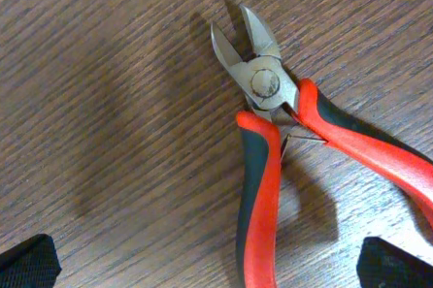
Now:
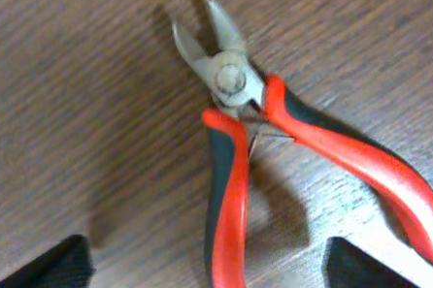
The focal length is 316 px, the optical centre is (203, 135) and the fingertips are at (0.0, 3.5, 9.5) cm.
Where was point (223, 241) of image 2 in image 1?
[255, 240]
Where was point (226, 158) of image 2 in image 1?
[259, 158]
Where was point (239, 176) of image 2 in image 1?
[271, 177]
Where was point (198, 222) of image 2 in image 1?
[229, 220]
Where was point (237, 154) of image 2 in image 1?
[270, 155]
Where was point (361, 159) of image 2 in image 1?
[392, 162]
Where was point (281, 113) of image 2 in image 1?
[313, 116]
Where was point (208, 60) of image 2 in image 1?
[243, 65]
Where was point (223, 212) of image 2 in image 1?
[256, 211]
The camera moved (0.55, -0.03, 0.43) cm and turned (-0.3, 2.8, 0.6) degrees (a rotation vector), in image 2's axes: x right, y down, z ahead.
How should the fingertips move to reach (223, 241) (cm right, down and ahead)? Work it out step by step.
Same point in image 1: (255, 240)
Lens distortion: small
Without the rotation = (255, 240) rotated by (0.3, -2.8, -0.6) degrees = (240, 237)
Disparity in x = 240 - 223 = 17 px
Pixels from centre = 240 - 203 = 37 px
Depth = (focal length × move right - pixels from centre × move ahead) / disparity = (316 × 0.55 - 37 × 0.43) / 17 = (173.8 - 15.91) / 17 = 157.89 / 17 = 9.3 cm
Right of the camera = (x - centre x) × depth / focal length = (223 - 203) × 9.3 / 316 = 0.6 cm
Down from the camera = (y - centre y) × depth / focal length = (241 - 135) × 9.3 / 316 = 3.1 cm
Offset = (right, down, depth) - fingertips = (0.6, 3.1, 9.3) - (0.0, 3.5, 9.5) = (0.6, -0.4, -0.2) cm
Would closing now pinch that exact spot? yes
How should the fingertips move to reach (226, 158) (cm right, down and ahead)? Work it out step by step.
Same point in image 1: (259, 158)
Lens distortion: small
Without the rotation = (259, 158) rotated by (0.3, -2.8, -0.6) degrees = (243, 156)
Disparity in x = 243 - 226 = 17 px
Pixels from centre = 243 - 203 = 40 px
Depth = (focal length × move right - pixels from centre × move ahead) / disparity = (316 × 0.55 - 40 × 0.43) / 17 = (173.8 - 17.2) / 17 = 156.6 / 17 = 9.2 cm
Right of the camera = (x - centre x) × depth / focal length = (226 - 203) × 9.2 / 316 = 0.7 cm
Down from the camera = (y - centre y) × depth / focal length = (158 - 135) × 9.2 / 316 = 0.7 cm
Offset = (right, down, depth) - fingertips = (0.7, 0.7, 9.2) - (0.0, 3.5, 9.5) = (0.7, -2.8, -0.3) cm
Would closing now pinch that exact spot? no
